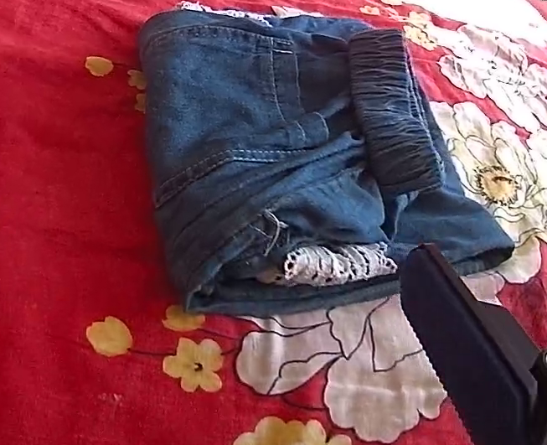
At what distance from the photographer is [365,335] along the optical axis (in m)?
0.23

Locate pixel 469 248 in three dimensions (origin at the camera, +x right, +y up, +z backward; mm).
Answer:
(101, -17, -255)

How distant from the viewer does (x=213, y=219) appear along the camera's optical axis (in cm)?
19.6

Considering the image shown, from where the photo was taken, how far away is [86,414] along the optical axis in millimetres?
173

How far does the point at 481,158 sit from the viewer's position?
0.35 metres

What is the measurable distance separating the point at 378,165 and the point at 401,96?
0.05 m

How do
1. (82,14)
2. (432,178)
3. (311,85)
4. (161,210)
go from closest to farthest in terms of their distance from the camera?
(161,210) → (432,178) → (311,85) → (82,14)

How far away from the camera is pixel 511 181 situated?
1.111 feet

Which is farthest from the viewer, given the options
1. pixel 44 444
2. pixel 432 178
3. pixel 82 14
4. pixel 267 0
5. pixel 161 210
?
pixel 267 0

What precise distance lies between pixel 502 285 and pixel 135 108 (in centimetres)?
23.1

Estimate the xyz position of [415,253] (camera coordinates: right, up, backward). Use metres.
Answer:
(0.032, -0.008, -0.114)

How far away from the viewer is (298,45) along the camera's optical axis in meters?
0.28

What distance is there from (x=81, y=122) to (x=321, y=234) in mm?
147

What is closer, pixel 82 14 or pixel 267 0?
pixel 82 14

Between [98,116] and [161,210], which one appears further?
[98,116]

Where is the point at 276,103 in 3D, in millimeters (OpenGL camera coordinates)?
(2, 60, -257)

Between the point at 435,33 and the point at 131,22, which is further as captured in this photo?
the point at 435,33

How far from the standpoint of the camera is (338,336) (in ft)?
0.74

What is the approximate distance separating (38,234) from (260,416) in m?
0.12

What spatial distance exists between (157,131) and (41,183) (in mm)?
65

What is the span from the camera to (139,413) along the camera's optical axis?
18.0 cm

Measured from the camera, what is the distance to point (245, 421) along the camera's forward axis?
0.19m

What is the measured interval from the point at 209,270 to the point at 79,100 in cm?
14.9
